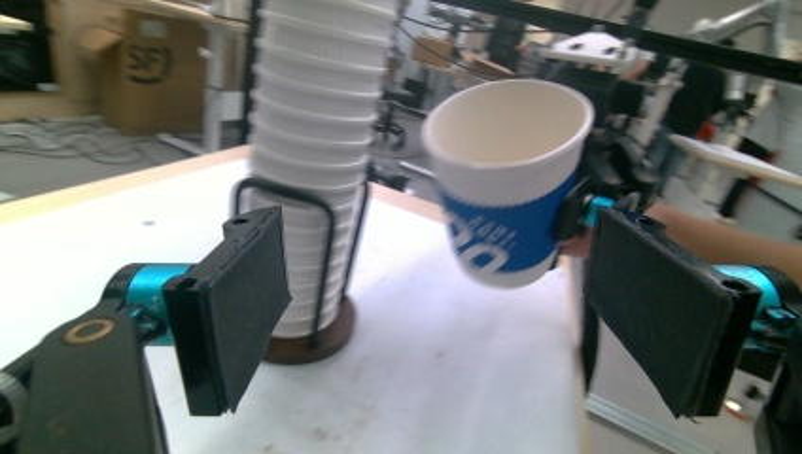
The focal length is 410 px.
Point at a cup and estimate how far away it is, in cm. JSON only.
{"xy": [505, 131], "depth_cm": 21.6}
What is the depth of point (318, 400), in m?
0.274
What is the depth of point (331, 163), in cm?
25.1
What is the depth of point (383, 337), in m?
0.345
